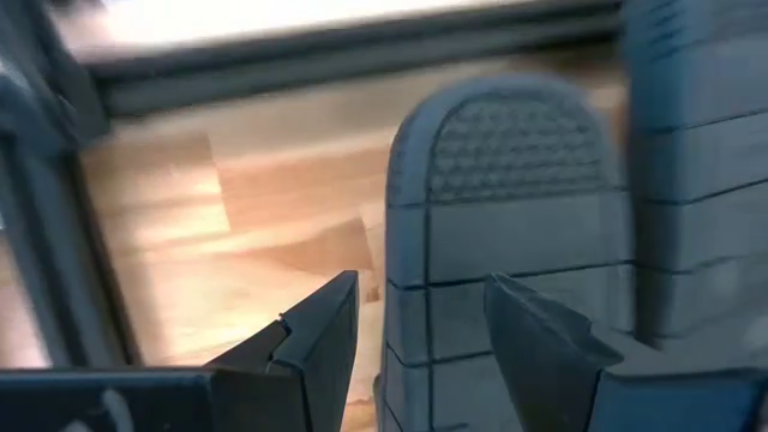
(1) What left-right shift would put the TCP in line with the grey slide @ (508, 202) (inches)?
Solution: 1.0 inches right
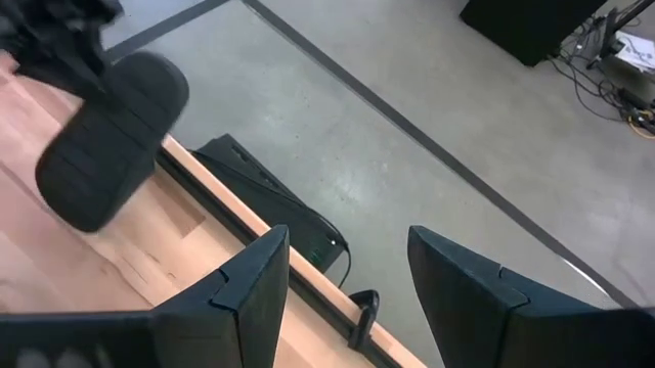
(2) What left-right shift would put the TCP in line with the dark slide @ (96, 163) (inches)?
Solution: 9.7 inches left
